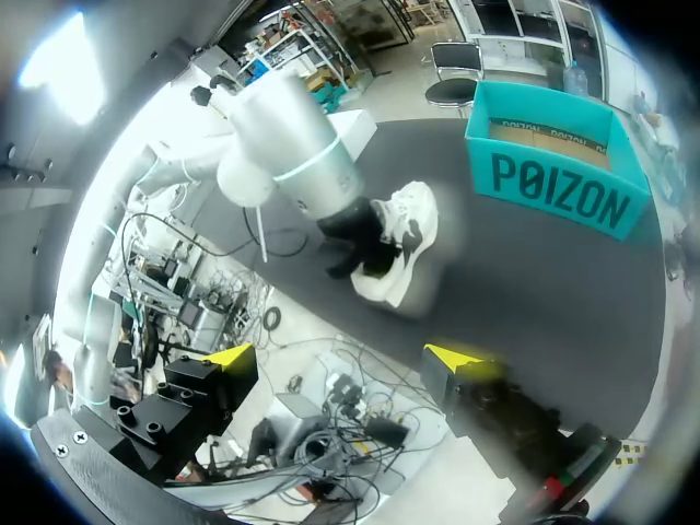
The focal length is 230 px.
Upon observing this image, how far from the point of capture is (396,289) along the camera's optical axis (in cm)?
42.2

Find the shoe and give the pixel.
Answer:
[401,244]

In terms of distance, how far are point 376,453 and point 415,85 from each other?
3546 mm

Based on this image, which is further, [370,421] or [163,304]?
[163,304]

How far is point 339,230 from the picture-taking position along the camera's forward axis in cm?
32.3

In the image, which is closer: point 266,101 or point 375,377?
point 266,101

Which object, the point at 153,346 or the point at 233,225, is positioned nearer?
the point at 233,225

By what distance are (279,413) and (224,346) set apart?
1207 millimetres

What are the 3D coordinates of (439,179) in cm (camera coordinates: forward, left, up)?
(51.2, -24.0, 21.2)

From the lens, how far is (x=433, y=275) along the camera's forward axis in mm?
432

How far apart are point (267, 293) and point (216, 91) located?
15.058ft

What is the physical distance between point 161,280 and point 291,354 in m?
2.985

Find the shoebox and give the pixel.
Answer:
[559,174]

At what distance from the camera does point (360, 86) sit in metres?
2.701

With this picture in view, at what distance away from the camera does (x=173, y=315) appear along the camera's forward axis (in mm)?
1744

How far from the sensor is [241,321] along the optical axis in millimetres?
1893

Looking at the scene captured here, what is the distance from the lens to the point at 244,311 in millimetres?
1926

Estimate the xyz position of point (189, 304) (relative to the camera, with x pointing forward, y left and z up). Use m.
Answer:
(1.733, 1.373, -0.356)

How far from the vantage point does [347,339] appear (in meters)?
1.230
